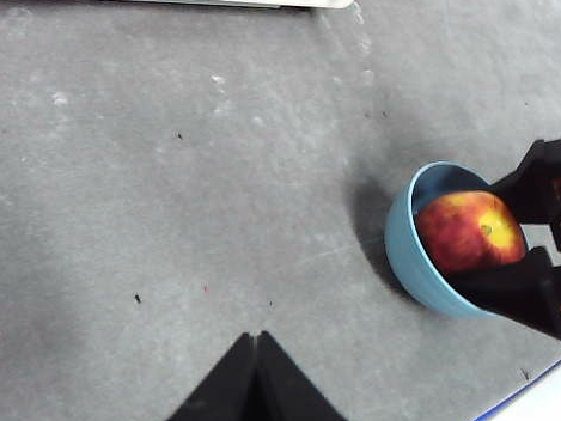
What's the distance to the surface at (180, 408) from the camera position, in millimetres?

Maybe 88 mm.

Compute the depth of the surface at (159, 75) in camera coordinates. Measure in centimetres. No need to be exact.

Approximately 40 cm.

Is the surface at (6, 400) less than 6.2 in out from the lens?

no

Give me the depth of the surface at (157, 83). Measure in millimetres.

I'd estimate 392 mm.

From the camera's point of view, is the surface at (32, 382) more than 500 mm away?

no

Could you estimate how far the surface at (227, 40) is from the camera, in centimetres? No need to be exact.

Depth: 45 cm.

